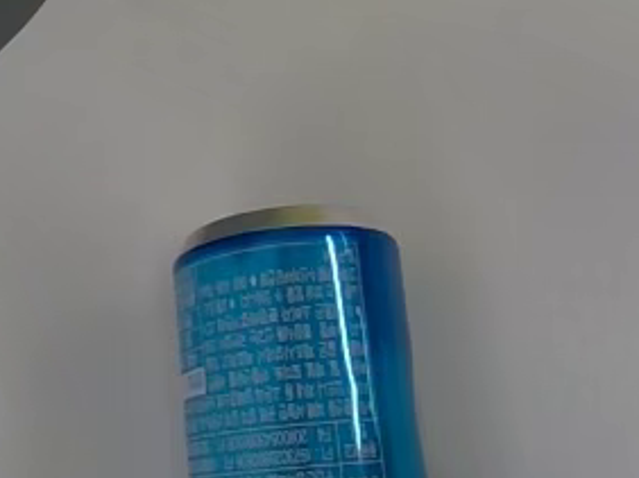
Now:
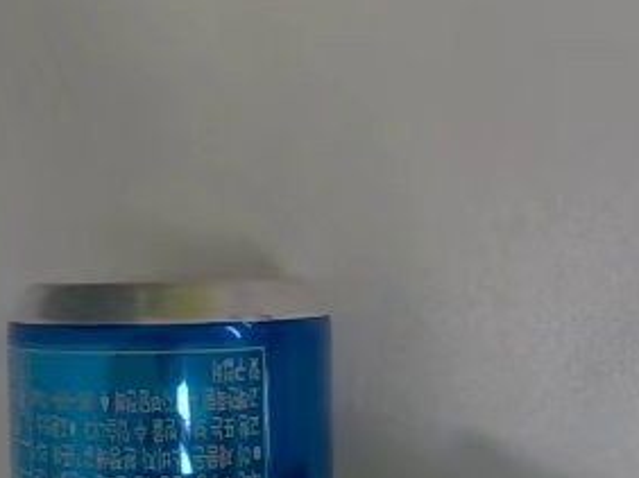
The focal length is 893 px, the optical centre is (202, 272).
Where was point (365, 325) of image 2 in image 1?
[424, 275]
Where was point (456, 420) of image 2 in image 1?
[500, 335]
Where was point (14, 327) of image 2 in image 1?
[181, 258]
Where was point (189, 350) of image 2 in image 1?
[306, 242]
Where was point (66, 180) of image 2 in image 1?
[195, 200]
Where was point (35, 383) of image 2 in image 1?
[201, 283]
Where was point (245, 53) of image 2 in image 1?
[317, 102]
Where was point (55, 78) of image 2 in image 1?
[183, 133]
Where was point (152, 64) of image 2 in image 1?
[252, 116]
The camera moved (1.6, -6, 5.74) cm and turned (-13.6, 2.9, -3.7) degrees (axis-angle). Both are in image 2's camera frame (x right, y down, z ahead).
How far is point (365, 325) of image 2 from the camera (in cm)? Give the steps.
Same point in image 1: (424, 275)
Lens distortion: small
Without the rotation = (424, 275) rotated by (13.6, -2.9, 3.7) degrees = (388, 74)
Shift in y = 74 - 325 = -251 px
Pixels from centre = 74 - 272 = -198 px
Depth = (focal length * move down - pixels from centre * move ahead) / shift = (893 * (-6) - (-198) * 5.74) / (-251) = (-5358 - (-1136.52)) / (-251) = -4221.48 / (-251) = 16.8 cm
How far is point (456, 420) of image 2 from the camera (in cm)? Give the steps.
Same point in image 1: (500, 335)
Lens distortion: small
Without the rotation = (500, 335) rotated by (13.6, -2.9, 3.7) degrees = (455, 140)
Shift in y = 140 - 420 = -280 px
Pixels from centre = 140 - 272 = -132 px
Depth = (focal length * move down - pixels from centre * move ahead) / shift = (893 * (-6) - (-132) * 5.74) / (-280) = (-5358 - (-757.68)) / (-280) = -4600.32 / (-280) = 16.4 cm
